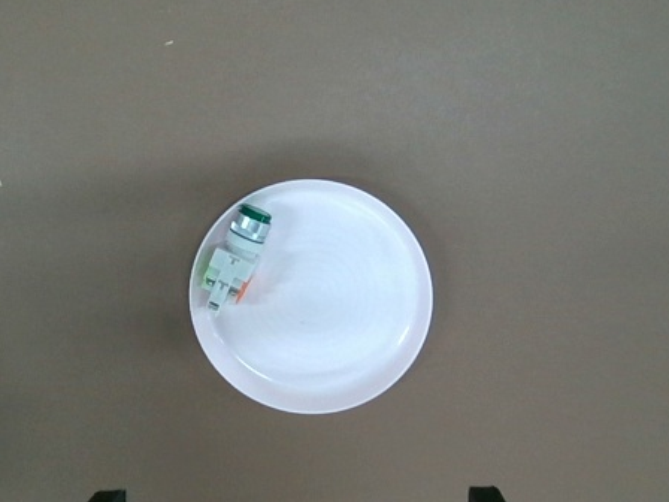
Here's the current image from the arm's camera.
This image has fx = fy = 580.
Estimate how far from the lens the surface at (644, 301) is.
approx. 17.9 in
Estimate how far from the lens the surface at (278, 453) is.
approx. 18.9 in
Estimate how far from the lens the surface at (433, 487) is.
approx. 19.1 in
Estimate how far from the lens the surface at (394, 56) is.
approx. 16.6 in
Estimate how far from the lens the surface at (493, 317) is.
approx. 18.0 in
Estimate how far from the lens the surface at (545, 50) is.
approx. 16.5 in
